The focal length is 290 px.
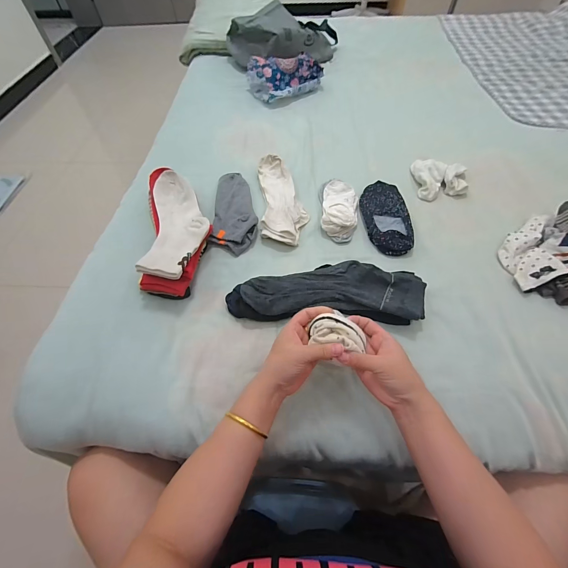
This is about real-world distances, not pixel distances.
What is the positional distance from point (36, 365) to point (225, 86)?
94.3 centimetres

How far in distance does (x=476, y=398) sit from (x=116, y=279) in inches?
23.73

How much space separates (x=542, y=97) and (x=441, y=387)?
1029mm

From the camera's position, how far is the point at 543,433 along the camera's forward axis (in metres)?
0.39

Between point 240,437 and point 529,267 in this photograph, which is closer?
point 240,437

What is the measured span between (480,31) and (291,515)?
1.77 metres

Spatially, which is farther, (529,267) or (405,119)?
(405,119)

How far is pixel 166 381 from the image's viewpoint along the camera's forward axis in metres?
0.40

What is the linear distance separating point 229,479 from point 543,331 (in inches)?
20.24

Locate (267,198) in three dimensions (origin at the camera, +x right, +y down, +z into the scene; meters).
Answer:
(-0.037, -0.185, 0.622)

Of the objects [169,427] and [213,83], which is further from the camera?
[213,83]

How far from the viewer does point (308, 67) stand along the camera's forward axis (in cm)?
87.2

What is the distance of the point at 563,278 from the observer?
497 mm

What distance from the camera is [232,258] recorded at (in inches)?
21.26

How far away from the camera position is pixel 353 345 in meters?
0.35

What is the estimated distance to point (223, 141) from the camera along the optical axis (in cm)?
76.2

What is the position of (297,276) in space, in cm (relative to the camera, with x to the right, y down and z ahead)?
(2.2, -1.3, 48.5)

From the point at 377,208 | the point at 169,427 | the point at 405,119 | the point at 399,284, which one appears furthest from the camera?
the point at 405,119

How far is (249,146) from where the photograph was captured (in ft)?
2.45

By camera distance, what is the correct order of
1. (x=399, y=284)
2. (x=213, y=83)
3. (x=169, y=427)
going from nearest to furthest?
(x=169, y=427) < (x=399, y=284) < (x=213, y=83)

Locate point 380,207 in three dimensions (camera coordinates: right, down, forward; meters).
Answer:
(0.202, -0.160, 0.615)

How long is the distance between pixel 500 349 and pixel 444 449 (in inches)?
8.91

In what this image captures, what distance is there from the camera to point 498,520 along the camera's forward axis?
0.28 m
